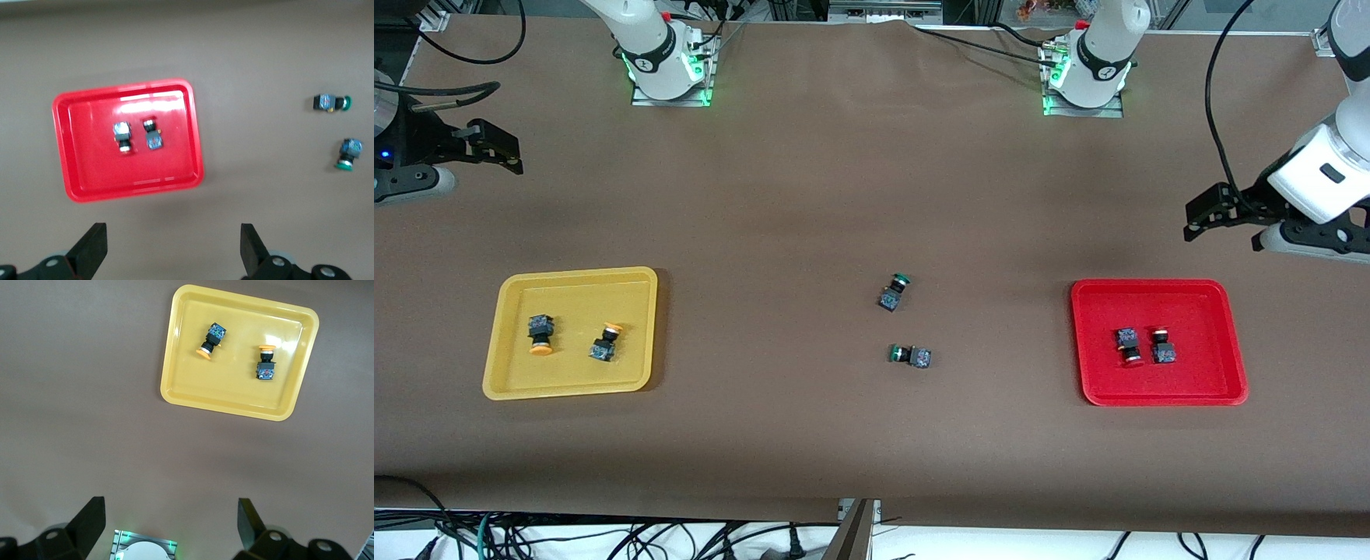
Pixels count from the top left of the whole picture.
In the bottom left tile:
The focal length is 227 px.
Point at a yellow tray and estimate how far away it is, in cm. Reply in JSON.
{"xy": [170, 356], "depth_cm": 52.8}
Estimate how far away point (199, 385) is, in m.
0.572
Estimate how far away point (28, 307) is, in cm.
51.4
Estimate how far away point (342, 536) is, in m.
0.706
